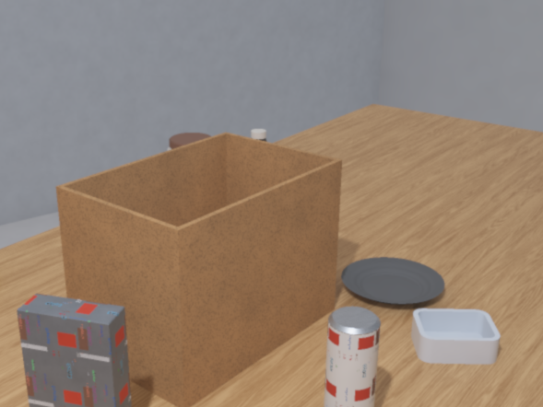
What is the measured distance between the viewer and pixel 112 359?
2.261 ft

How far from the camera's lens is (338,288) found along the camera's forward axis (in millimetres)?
1108

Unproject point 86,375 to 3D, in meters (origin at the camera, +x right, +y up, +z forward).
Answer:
(-0.176, -0.163, 0.703)

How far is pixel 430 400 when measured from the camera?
85.9cm

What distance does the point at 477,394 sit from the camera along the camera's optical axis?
0.871 meters

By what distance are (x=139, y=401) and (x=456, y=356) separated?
0.388m

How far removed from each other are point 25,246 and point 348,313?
66.9cm

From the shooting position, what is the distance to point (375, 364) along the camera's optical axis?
770 mm

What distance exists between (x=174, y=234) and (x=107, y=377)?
155 millimetres

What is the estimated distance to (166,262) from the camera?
776 mm

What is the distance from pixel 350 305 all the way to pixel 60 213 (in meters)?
0.428

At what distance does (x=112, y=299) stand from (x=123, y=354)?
153 mm

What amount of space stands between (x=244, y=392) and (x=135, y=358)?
0.133m

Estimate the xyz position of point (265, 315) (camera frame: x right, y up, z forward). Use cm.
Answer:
(-0.8, -13.7, 91.4)

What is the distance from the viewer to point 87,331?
684 millimetres

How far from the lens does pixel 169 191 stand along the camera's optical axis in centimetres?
101.0

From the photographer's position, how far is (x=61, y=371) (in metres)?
0.709

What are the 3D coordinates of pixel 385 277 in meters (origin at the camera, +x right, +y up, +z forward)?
(0.172, -0.112, 1.136)
